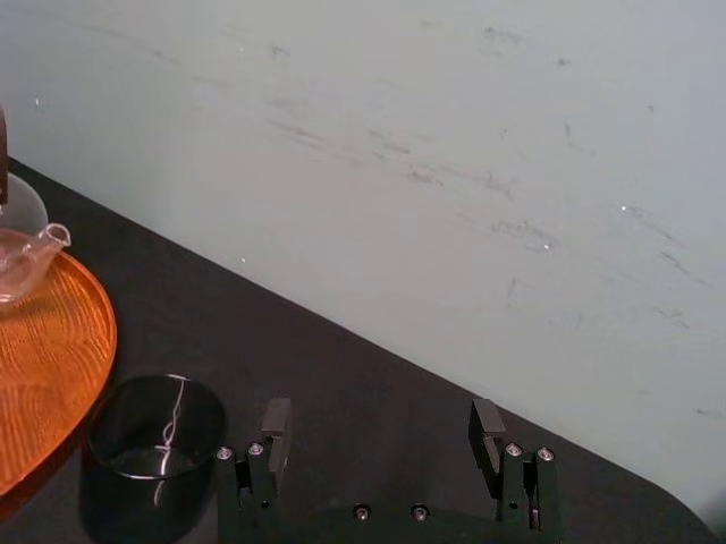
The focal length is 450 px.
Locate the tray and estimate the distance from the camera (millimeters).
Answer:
[45, 363], 291 millimeters

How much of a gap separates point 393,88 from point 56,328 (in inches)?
12.36

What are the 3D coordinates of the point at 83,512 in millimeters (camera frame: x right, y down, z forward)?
(-138, 115, 217)

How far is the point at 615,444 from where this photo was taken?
1.324ft

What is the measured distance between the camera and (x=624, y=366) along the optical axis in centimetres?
37.6

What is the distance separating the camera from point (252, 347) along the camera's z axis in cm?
38.1

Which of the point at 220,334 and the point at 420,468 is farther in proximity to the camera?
the point at 220,334

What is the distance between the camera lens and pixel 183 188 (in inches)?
18.30

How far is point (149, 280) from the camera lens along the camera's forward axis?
41.4 centimetres

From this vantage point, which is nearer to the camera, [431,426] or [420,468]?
[420,468]

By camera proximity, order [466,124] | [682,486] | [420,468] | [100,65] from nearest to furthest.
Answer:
[420,468], [466,124], [682,486], [100,65]

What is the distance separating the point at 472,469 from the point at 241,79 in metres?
0.387

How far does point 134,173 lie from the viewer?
480 mm

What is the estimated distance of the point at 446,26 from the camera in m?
0.335

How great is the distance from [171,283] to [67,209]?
170mm

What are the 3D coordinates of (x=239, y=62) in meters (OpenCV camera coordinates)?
(-0.113, -0.195, 0.399)

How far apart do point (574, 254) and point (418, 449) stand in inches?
7.82

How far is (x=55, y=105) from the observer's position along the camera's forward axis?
19.19 inches
